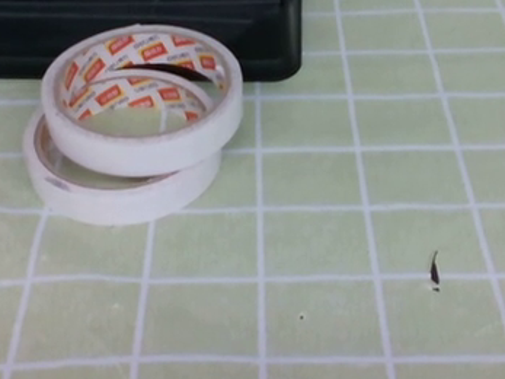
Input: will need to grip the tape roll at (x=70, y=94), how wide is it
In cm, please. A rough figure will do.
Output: roughly 9cm
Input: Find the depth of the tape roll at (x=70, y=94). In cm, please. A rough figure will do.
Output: roughly 43cm
